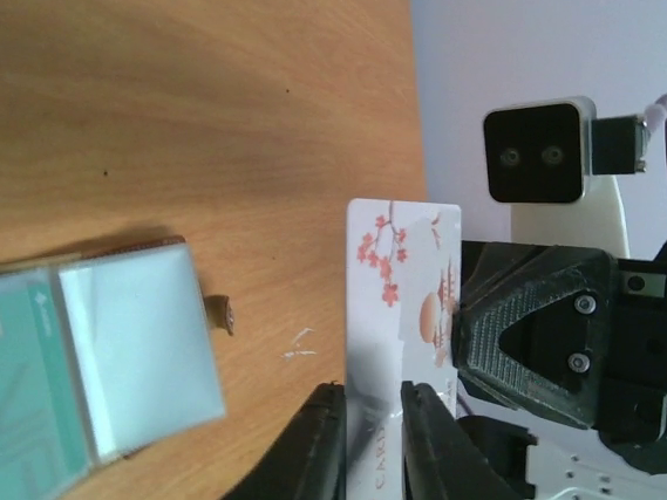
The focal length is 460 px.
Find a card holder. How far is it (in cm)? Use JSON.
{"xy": [128, 355], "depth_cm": 21.7}
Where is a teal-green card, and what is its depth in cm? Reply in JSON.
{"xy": [24, 401], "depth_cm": 18.0}
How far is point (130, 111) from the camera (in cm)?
24.3
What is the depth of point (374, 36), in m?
0.549
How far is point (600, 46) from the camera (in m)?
0.619
